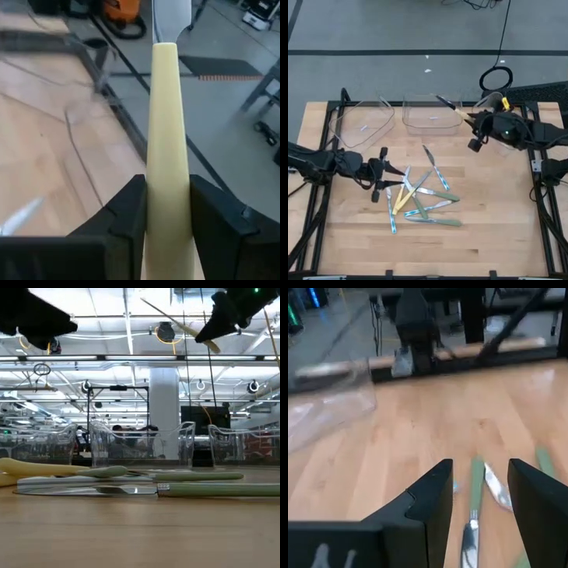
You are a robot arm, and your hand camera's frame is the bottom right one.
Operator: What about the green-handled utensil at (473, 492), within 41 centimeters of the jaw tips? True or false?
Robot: true
